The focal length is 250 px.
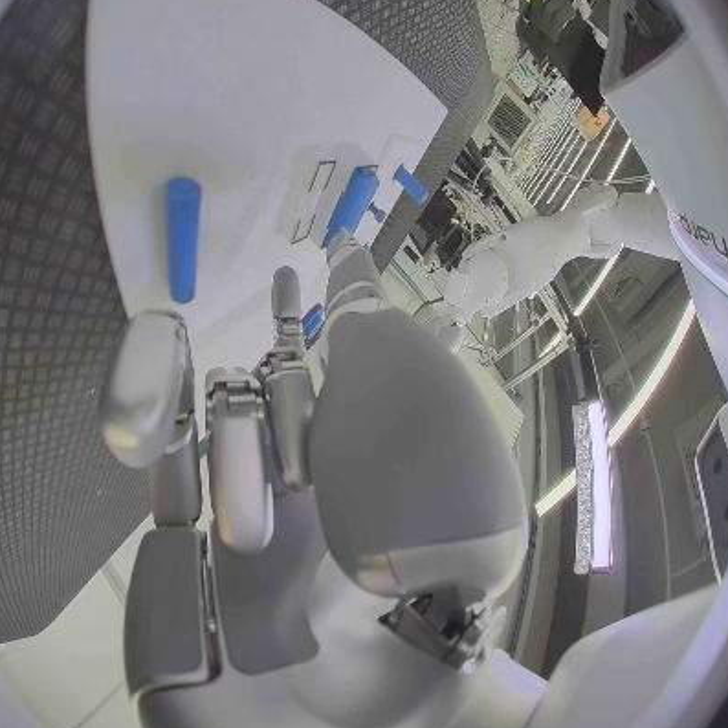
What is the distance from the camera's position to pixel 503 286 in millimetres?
381

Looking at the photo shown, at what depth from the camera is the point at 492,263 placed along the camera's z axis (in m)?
0.384

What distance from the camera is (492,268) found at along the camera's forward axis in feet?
1.259

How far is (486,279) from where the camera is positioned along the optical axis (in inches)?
15.30

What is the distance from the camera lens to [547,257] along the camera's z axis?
37.0cm

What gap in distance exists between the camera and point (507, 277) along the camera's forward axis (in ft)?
1.261

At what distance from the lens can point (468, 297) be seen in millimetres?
404
